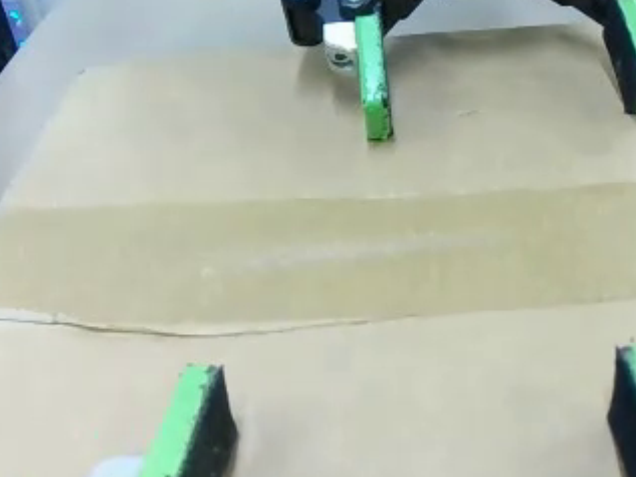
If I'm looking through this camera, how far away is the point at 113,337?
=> ~19.1 centimetres
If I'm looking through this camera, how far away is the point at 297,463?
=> ~15.5 centimetres
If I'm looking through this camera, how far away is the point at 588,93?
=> ~24.5 centimetres
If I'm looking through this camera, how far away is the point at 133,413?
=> ~16.2 centimetres
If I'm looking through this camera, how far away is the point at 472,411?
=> ~15.9 centimetres
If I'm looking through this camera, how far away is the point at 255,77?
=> ~28.5 centimetres
